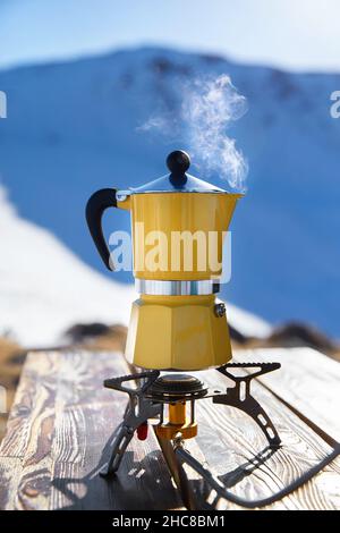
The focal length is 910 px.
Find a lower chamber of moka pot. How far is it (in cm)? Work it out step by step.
Position in the image: (177, 332)
Endpoints: (128, 331), (228, 335)
Apparent span = √((228 − 128)² + (335 − 331)²) = 100 px
Physical span ≈ 7.9 cm
Depth = focal length × physical span ÷ apparent span = 910 × 7.9 ÷ 100 = 71.9 cm
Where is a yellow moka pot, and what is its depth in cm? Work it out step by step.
Position in the image: (172, 267)
Endpoints: (170, 153), (184, 369)
Apparent span = √((184 − 170)² + (369 − 153)²) = 216 px
Physical span ≈ 17.0 cm
Depth = focal length × physical span ÷ apparent span = 910 × 17.0 ÷ 216 = 71.6 cm
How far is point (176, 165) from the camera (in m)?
0.711
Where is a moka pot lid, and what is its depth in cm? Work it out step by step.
Position in the image: (176, 180)
Endpoints: (117, 192), (241, 194)
Apparent span = √((241 − 117)² + (194 − 192)²) = 124 px
Physical span ≈ 9.8 cm
Depth = focal length × physical span ÷ apparent span = 910 × 9.8 ÷ 124 = 71.9 cm
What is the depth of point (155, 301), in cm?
72.1
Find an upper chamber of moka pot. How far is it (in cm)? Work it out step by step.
Position in the image: (178, 225)
Endpoints: (178, 151), (178, 280)
Apparent span = 280 − 151 = 129 px
Physical span ≈ 10.1 cm
Depth = focal length × physical span ÷ apparent span = 910 × 10.1 ÷ 129 = 71.2 cm
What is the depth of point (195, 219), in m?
0.706
